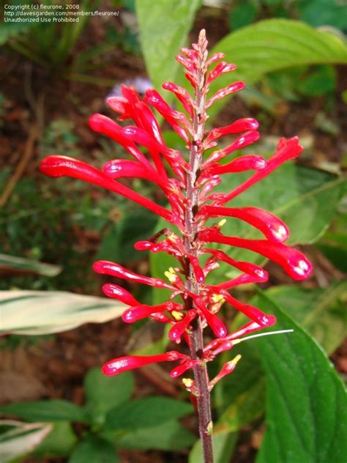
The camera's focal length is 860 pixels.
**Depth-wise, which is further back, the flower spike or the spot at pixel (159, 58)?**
spot at pixel (159, 58)

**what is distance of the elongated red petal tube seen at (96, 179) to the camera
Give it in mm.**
169

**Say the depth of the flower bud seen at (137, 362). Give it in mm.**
165

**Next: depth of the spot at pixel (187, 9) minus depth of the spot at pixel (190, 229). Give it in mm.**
78

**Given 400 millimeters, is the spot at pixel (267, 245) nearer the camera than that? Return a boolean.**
true

